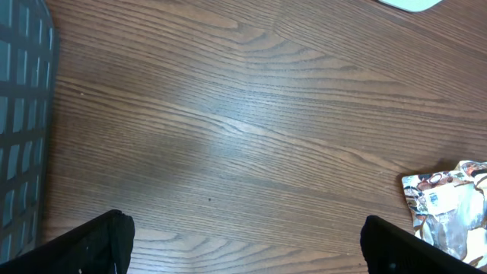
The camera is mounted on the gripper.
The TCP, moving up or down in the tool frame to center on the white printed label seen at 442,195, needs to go 17.3 centimetres down.
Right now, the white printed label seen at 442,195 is 41.9 centimetres from the gripper tips.
